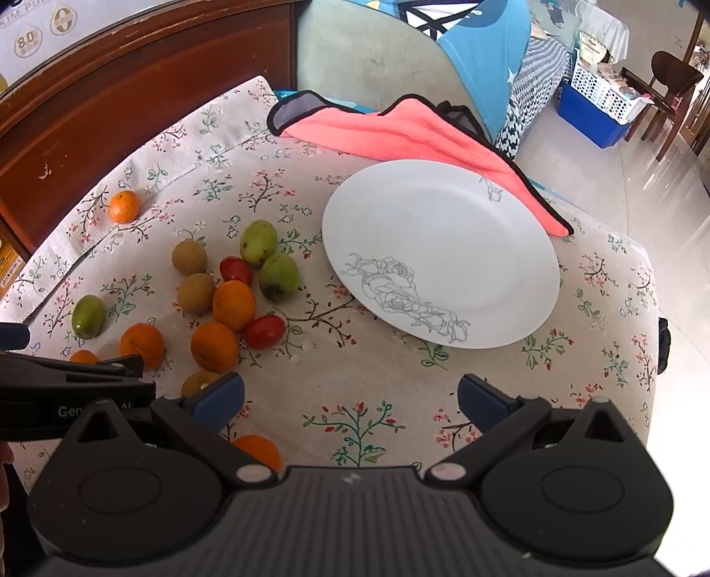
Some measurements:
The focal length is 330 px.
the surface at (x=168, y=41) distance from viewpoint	9.0 inches
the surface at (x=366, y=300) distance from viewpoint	8.6 inches
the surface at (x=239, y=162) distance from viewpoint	12.6 inches
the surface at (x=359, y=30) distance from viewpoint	13.1 inches
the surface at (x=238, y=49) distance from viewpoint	12.4 inches
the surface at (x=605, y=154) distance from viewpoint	45.9 inches
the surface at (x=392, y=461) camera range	7.0 inches
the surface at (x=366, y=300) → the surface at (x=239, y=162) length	8.7 inches
